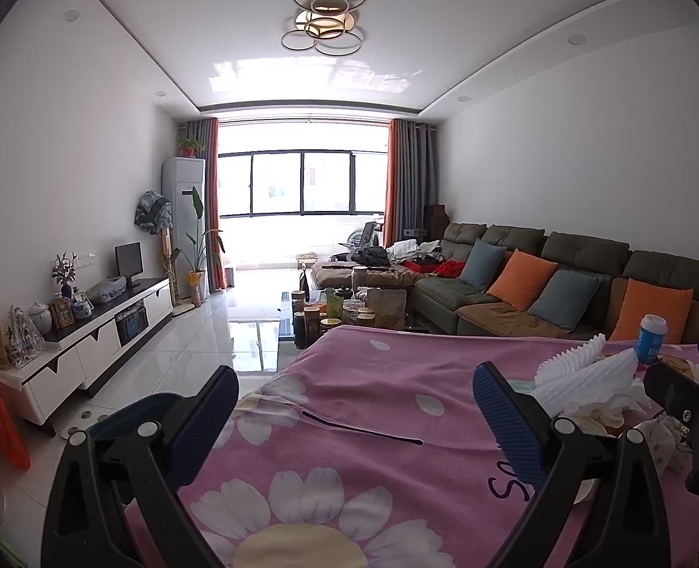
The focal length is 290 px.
Depth-wise, pixel <398, 174> or pixel <476, 92>: which comes first? Format: JSON
=> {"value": "pixel <476, 92>"}
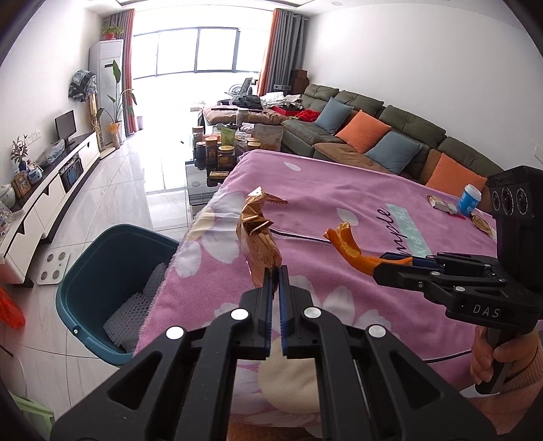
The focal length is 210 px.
Depth-wise, pixel <420, 151> or pixel <242, 375>: which comes first? Format: JSON
=> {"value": "pixel <242, 375>"}
